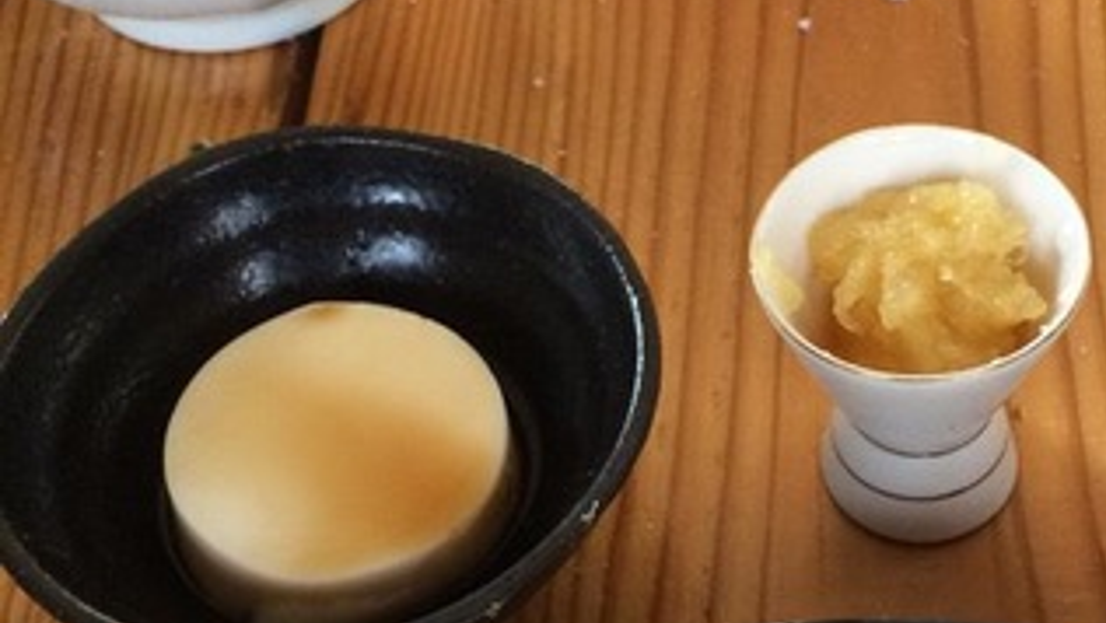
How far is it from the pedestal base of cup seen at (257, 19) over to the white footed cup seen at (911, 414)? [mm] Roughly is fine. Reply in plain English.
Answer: Best guess: 187 mm.
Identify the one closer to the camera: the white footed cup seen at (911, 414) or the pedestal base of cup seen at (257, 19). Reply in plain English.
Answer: Should be the white footed cup.
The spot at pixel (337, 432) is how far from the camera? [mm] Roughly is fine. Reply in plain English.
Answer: Depth: 478 mm.
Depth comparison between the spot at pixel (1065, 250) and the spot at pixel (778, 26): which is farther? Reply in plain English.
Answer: The spot at pixel (778, 26).
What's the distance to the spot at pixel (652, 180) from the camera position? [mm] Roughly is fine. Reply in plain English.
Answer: It's roughly 552 mm from the lens.
